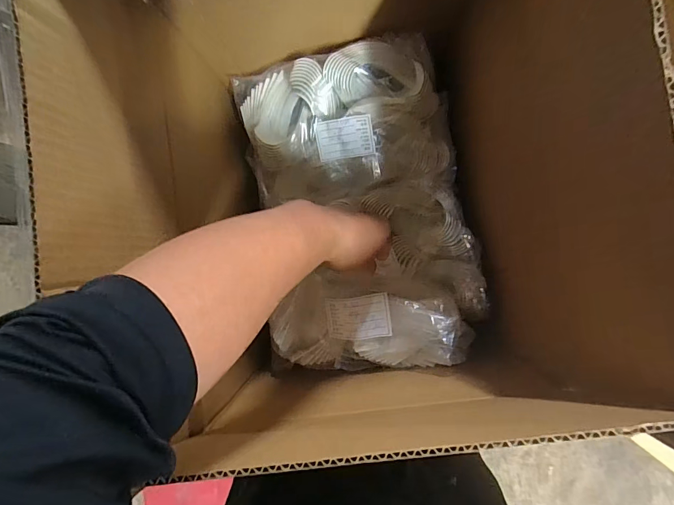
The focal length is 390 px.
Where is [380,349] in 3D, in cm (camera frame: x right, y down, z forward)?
(5.2, 11.8, 47.0)

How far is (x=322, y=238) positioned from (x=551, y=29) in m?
0.294

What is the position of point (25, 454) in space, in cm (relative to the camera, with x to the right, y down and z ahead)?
(-9.1, 5.9, 11.2)

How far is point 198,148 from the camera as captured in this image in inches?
18.70

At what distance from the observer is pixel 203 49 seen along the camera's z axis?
48.4cm

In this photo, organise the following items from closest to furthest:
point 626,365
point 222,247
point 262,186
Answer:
point 222,247 → point 626,365 → point 262,186

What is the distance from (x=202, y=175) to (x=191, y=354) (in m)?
0.355

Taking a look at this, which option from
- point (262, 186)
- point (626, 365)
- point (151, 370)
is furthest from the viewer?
point (262, 186)

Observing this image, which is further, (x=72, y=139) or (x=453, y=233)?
(x=453, y=233)

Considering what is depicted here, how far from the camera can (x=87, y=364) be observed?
0.130 m

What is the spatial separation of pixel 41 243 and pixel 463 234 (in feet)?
1.428

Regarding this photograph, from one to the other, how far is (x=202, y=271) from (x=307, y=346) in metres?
0.319

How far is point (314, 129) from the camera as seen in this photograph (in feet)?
1.730

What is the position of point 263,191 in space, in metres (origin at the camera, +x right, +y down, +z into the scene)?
(-0.108, -0.089, 0.561)

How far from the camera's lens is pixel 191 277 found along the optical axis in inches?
7.38

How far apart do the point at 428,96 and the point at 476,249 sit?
0.207m

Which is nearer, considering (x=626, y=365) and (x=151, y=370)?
(x=151, y=370)

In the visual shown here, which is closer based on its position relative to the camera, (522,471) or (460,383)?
(460,383)

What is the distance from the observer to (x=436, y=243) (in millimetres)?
513

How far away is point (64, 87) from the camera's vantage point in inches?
9.11

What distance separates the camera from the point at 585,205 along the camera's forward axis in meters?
0.368

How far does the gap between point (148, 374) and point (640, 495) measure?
4.889 feet

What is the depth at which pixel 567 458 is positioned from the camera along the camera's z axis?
1120 mm
